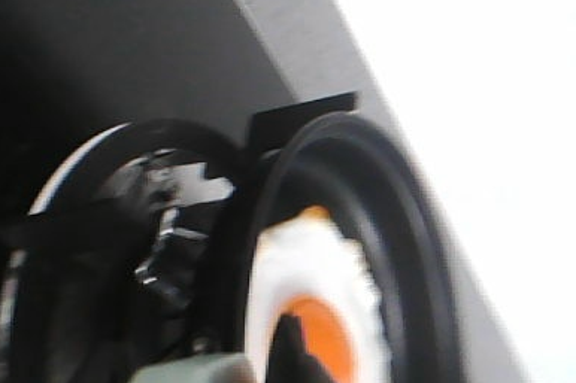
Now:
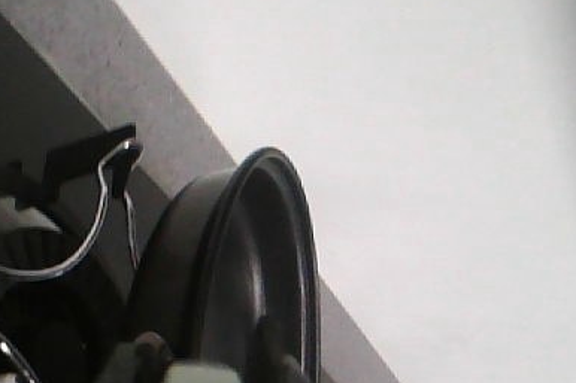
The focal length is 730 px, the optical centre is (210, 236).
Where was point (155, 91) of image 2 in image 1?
[343, 65]
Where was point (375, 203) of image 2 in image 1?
[563, 208]
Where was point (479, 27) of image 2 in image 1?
out of view
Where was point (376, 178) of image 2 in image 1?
[571, 180]
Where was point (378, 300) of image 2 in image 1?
[540, 313]
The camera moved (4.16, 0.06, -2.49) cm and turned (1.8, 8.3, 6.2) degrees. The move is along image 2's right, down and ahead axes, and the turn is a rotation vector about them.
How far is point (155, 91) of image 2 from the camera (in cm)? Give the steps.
In image 1: (343, 65)
Lens distortion: small
Corrected for the turn = (343, 65) rotated by (-1.8, -8.3, -6.2) degrees = (218, 84)
Shift in x = 218 − 155 = 63 px
Pixels from centre = 218 − 210 = 8 px
Depth = (focal length × move right − pixels from centre × move ahead) ÷ shift = (730 × 4.16 − 8 × (-2.49)) ÷ 63 = (3036.8 − (-19.92)) ÷ 63 = 3056.72 ÷ 63 = 48.5 cm
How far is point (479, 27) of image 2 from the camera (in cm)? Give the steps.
In image 1: out of view, so can't triangulate
Depth ≈ 45.1 cm
